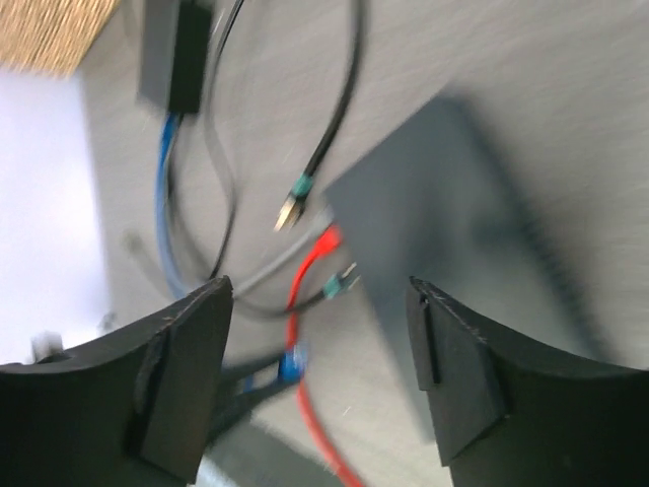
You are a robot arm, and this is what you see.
What forward distance along the approach axis separates the fingertips from the black connector near (176, 24)?
Answer: ~10.5 inches.
Is the black connector near (176, 24) leftward or rightward of the gripper?
Answer: Left.
